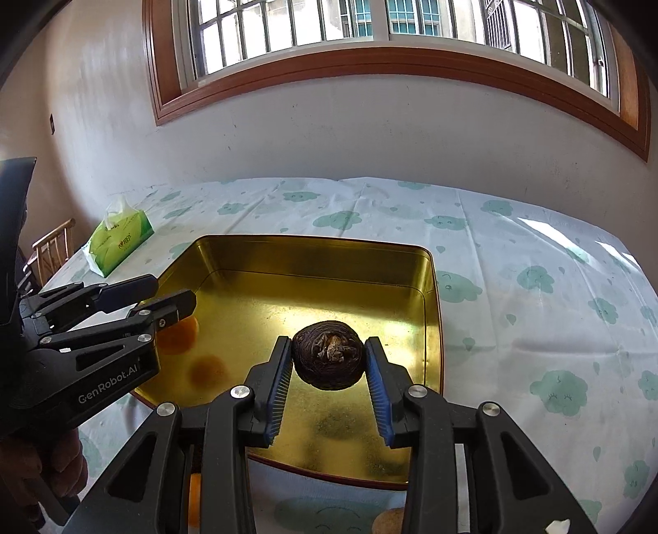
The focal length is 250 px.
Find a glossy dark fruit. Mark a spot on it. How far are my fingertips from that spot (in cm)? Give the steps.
Where the fingertips would meet: pixel (330, 349), depth ~ 12.9 cm
Glossy dark fruit: pixel (327, 351), depth ~ 10.7 cm
Forward = object depth - fingertip depth = 10.7 - 12.9 = -2.2 cm
Right of the fingertips ~ -0.1 cm
Down from the fingertips ~ -0.5 cm
Total distance = sqrt(forward**2 + right**2 + down**2) = sqrt((-2.2)**2 + (-0.1)**2 + (-0.5)**2) = 2.3 cm
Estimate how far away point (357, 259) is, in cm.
22.3
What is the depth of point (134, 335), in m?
0.089
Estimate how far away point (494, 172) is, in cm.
43.6
